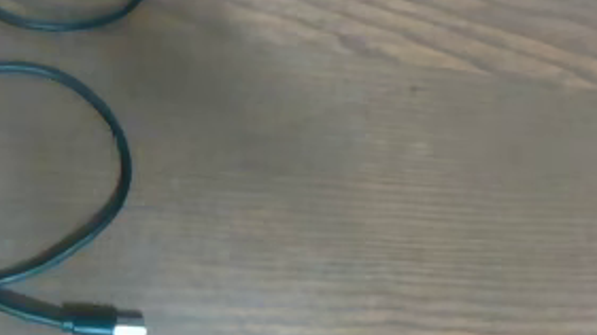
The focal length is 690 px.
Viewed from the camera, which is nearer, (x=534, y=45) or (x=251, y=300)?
(x=251, y=300)

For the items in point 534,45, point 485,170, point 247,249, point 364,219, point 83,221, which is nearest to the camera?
point 83,221

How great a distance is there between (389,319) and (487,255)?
0.250 ft

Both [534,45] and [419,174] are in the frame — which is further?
[534,45]

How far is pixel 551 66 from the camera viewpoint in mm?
460

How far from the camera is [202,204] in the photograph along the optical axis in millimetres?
354

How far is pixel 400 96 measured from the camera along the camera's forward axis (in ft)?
1.352

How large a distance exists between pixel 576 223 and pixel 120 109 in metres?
0.286

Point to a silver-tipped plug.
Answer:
[111, 325]

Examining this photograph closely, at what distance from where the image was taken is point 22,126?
1.103 ft

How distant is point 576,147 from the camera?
17.64 inches

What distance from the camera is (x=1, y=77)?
0.339 metres

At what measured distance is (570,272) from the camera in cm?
42.0

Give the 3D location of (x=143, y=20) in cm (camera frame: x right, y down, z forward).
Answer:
(-8.0, -7.8, 37.0)

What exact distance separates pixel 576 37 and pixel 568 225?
0.467 feet

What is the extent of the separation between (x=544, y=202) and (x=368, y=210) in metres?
0.125

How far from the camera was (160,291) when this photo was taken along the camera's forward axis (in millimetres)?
337

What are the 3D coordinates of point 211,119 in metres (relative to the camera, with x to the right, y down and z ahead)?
(-0.044, -0.025, 0.368)
